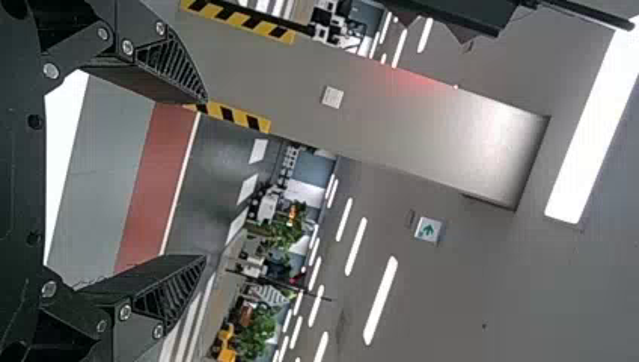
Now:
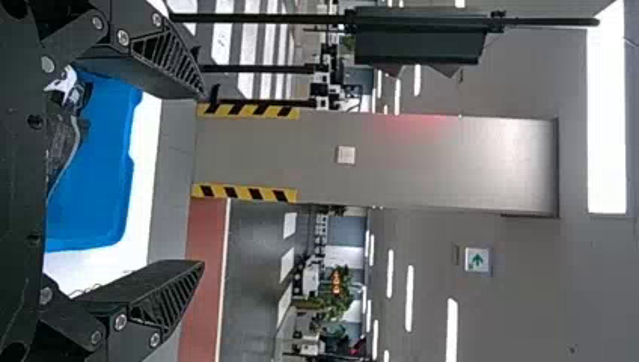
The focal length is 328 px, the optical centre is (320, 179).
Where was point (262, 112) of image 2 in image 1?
[253, 26]
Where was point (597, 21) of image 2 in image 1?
[630, 25]
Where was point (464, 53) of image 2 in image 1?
[488, 21]
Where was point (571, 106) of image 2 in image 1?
[567, 108]
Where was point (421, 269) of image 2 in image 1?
[373, 223]
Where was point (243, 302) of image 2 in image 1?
[195, 214]
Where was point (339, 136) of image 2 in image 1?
[330, 75]
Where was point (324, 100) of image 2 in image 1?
[324, 30]
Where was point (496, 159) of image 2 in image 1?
[478, 141]
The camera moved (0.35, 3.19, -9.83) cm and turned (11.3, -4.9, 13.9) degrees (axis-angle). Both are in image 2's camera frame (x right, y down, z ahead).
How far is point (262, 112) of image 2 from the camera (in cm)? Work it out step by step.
In image 1: (253, 26)
Lens distortion: small
Corrected for the turn = (253, 26) rotated by (-11.3, 4.9, -13.9) degrees = (260, 116)
Disparity in y = 116 - 112 = 4 px, too small to triangulate
Estimated depth ~ 240.1 cm
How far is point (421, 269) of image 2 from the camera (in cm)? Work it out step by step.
In image 1: (373, 223)
Lens distortion: small
Corrected for the turn = (373, 223) rotated by (-11.3, 4.9, -13.9) degrees = (423, 274)
Disparity in y = 274 - 269 = 5 px, too small to triangulate
Estimated depth ~ 514.5 cm
